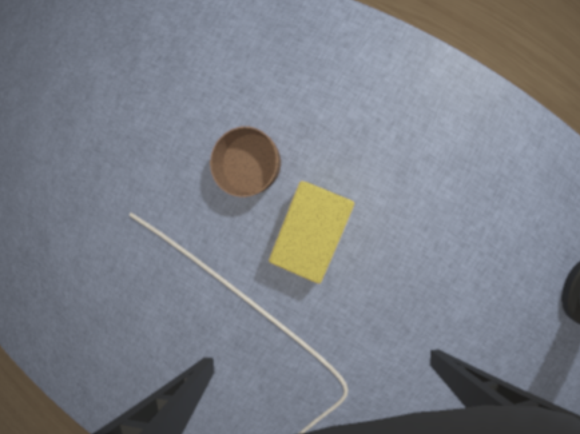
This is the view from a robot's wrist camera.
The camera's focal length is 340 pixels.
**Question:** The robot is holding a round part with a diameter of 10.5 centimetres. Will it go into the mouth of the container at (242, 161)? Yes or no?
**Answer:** No.

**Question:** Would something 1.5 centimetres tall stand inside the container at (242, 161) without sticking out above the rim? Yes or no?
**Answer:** Yes.

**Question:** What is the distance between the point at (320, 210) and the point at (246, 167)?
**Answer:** 10.7 centimetres.

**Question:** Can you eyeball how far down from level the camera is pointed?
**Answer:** 79°.

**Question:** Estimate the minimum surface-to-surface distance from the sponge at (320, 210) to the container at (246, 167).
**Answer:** 2.8 centimetres.

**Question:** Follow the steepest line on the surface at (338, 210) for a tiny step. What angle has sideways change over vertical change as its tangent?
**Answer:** 90°.

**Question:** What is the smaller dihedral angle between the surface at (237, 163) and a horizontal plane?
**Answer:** 0°.

